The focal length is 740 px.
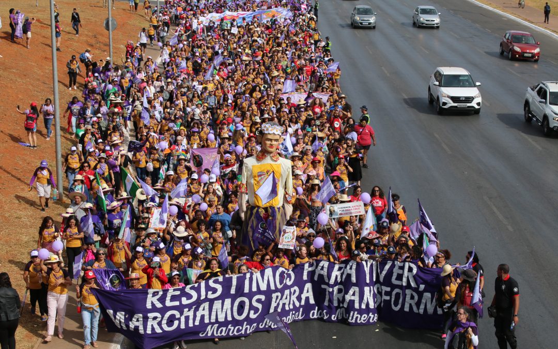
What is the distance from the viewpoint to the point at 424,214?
16.2 meters

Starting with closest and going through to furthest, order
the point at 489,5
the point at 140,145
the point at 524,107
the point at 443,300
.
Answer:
the point at 443,300 < the point at 140,145 < the point at 524,107 < the point at 489,5

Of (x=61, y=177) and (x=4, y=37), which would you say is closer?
(x=61, y=177)

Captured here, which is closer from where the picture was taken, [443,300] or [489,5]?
[443,300]

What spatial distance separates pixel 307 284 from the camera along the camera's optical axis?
14.0m

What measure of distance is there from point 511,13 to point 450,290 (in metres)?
52.3

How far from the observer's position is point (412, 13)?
60250 millimetres

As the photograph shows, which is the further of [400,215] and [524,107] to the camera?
[524,107]

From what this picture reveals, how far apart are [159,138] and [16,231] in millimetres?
4918

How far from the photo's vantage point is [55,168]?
24312 millimetres

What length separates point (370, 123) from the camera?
2952 cm

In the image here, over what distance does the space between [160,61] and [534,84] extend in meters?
18.9

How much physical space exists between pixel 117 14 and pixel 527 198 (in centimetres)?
3949

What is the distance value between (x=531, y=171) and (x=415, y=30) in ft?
99.2

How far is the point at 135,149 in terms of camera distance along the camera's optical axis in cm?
2136

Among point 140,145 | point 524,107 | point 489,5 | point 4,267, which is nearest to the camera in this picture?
point 4,267

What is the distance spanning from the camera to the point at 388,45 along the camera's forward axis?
46500 millimetres

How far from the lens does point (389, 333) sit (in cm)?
1376

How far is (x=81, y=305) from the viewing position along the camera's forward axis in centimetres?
1305

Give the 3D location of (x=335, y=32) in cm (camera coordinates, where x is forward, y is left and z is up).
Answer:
(5044, -381, 961)

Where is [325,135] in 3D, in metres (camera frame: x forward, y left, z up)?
(22.89, -1.44, 1.19)

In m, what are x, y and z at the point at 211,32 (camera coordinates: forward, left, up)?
(41.75, 3.82, 7.99)

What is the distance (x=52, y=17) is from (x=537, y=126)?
18709mm
